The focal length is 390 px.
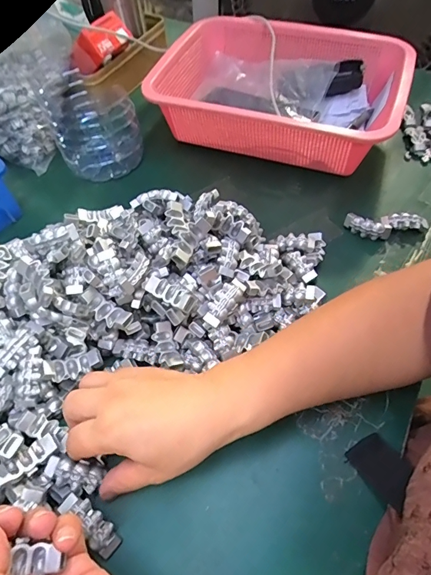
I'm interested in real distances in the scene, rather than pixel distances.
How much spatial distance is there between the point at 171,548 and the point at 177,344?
0.506 feet

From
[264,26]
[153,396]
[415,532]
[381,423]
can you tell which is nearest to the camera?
[415,532]

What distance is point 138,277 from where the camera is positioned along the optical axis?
33.0 cm

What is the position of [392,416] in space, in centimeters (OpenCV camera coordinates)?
(14.7, 10.7, 32.1)

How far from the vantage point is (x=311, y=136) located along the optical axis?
0.419 m

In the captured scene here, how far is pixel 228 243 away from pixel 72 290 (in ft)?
0.481

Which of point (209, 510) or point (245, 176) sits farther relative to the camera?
point (245, 176)

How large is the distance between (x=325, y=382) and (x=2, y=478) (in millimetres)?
235

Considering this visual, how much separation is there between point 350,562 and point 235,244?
0.260 metres

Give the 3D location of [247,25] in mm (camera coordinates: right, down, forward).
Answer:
(44, -366, 538)

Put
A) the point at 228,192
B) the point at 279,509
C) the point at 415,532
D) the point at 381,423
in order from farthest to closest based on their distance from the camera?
the point at 228,192 → the point at 381,423 → the point at 279,509 → the point at 415,532

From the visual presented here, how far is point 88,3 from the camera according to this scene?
548 mm

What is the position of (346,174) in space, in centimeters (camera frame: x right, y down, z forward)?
(15.9, -13.8, 46.9)

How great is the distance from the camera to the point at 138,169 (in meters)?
0.502

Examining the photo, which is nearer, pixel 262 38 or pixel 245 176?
pixel 245 176

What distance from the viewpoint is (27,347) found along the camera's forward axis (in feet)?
1.020

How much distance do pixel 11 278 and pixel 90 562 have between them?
0.219m

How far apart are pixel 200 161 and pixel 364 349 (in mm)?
343

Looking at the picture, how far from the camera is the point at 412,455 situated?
0.989 ft

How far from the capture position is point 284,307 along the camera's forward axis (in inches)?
14.32

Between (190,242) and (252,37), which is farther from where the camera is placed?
(252,37)

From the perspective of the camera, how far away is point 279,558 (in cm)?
26.9

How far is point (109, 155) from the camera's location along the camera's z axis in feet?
1.651
